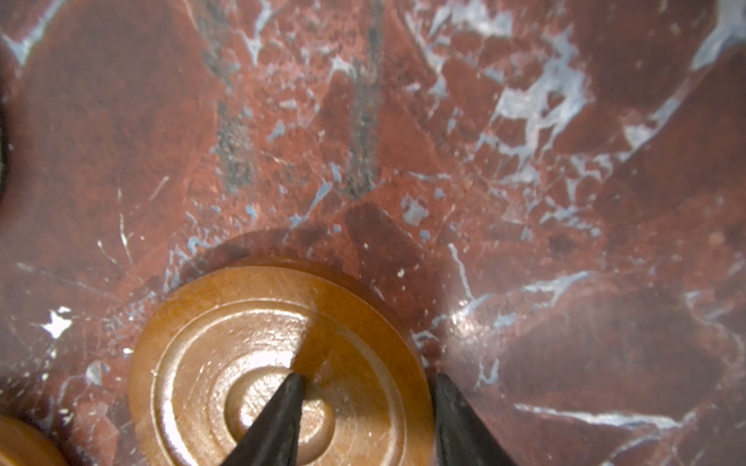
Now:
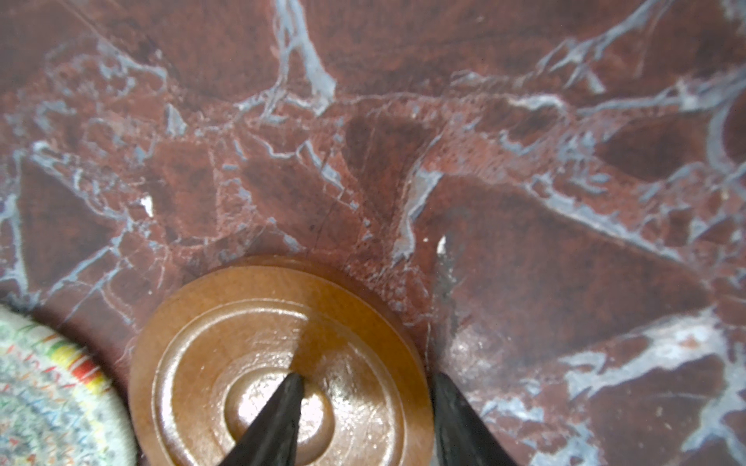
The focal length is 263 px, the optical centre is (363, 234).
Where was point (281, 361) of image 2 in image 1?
moved
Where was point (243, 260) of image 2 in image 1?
moved
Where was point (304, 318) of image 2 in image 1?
moved
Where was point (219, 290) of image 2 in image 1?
moved
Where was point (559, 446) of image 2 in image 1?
[534, 76]
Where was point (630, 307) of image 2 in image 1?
out of view
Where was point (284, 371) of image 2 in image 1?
moved
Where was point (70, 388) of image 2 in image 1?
out of view
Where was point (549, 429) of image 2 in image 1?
[520, 48]
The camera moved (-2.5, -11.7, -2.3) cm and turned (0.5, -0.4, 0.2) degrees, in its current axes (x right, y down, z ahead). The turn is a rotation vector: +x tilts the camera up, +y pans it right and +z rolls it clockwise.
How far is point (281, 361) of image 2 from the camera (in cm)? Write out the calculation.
In image 1: it moved, so can't triangulate
Depth ≈ 8.9 cm
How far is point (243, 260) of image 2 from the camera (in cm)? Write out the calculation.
In image 1: it moved, so can't triangulate
Depth ≈ 8.9 cm
